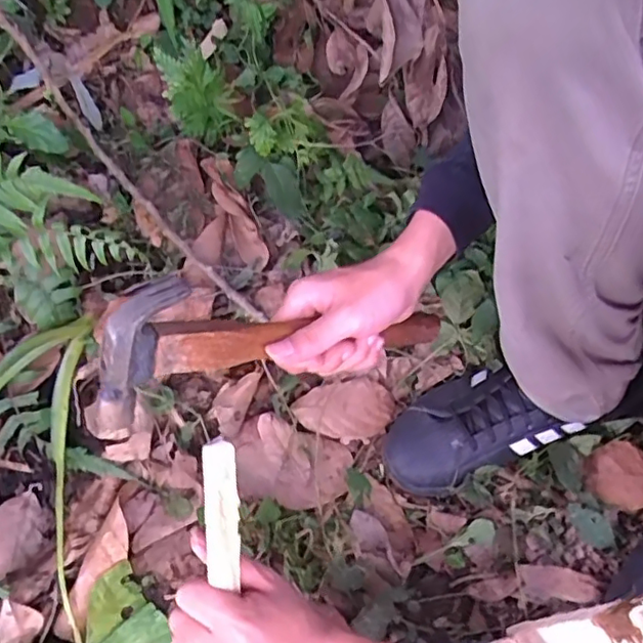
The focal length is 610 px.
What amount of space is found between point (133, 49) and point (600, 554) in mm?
714

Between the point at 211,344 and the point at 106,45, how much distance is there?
48.6 cm

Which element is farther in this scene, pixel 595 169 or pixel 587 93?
pixel 595 169

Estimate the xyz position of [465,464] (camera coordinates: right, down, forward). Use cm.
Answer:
(13.0, 12.9, 55.1)

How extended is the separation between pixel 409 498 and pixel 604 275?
0.943ft

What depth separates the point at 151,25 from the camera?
2.357 ft

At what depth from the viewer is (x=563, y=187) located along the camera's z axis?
1.012 feet

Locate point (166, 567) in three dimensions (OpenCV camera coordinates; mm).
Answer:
(-140, 222, 551)

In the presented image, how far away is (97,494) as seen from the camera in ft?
1.824

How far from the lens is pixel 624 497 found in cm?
56.0

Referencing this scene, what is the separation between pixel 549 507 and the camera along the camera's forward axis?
569 millimetres

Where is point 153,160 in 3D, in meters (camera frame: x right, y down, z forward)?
(-0.179, -0.172, 0.652)

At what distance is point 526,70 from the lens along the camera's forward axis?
0.255 meters

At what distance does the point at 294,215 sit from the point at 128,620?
0.422 metres

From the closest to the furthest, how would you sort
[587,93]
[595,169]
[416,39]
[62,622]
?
[587,93] → [595,169] → [62,622] → [416,39]

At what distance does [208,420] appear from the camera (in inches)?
23.71

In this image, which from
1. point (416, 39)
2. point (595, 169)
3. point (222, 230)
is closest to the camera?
point (595, 169)

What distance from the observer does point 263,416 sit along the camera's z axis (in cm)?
60.2

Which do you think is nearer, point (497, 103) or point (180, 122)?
point (497, 103)

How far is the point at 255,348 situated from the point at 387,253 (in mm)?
119

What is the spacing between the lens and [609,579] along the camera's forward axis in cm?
53.9

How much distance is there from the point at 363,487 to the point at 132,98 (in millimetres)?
501
